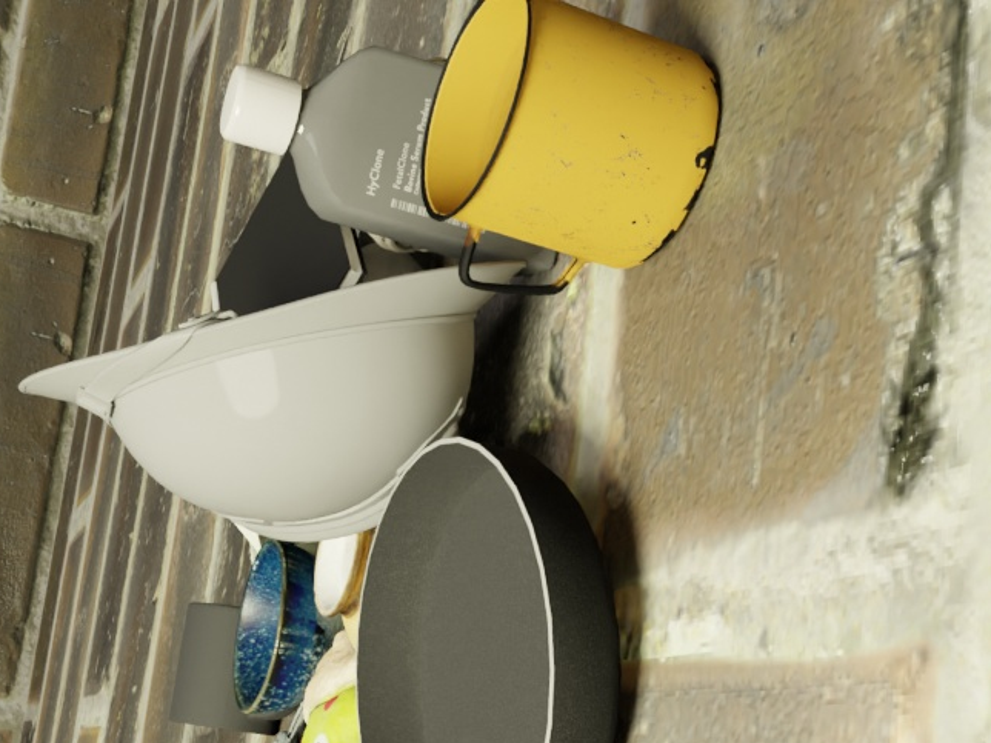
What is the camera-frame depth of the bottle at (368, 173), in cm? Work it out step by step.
Opposite edges: (233, 70), (549, 268)
True span parallel to the image plane: about 18.4 cm
Span in pixels = sqrt((549 - 233)^2 + (268 - 70)^2) = 373 px
Focal length: about 1410 px
Distance from the camera = focal length * true span / span in pixels = 1410 * 18.4 / 373 = 69.6 cm
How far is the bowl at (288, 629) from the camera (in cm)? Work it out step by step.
Opposite edges: (298, 545), (268, 719)
True span parallel to the image plane: about 11.5 cm
Span in pixels = sqrt((298 - 268)^2 + (719 - 545)^2) = 177 px
Distance from the camera = focal length * true span / span in pixels = 1410 * 11.5 / 177 = 91.6 cm
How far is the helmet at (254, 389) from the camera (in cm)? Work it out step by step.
Opposite edges: (43, 396), (490, 293)
True span parallel to the image plane: about 23.2 cm
Span in pixels = sqrt((490 - 43)^2 + (396 - 293)^2) = 459 px
Distance from the camera = focal length * true span / span in pixels = 1410 * 23.2 / 459 = 71.3 cm
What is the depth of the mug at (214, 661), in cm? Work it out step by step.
Opposite edges: (229, 605), (229, 731)
True span parallel to the image plane: about 9.1 cm
Span in pixels = 731 - 605 = 126 px
Distance from the camera = focal length * true span / span in pixels = 1410 * 9.1 / 126 = 101.8 cm
